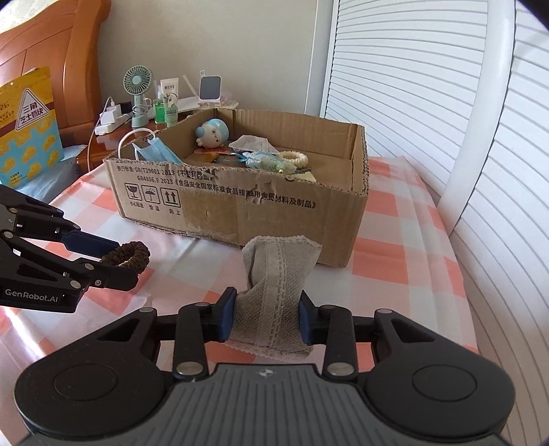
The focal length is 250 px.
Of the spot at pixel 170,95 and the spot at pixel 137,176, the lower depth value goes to the spot at pixel 137,176.
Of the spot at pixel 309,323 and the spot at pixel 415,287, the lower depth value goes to the spot at pixel 309,323.
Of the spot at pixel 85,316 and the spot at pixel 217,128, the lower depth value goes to the spot at pixel 85,316.
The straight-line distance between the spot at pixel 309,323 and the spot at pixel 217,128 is 34.4cm.
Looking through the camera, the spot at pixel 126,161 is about 21.0cm away.
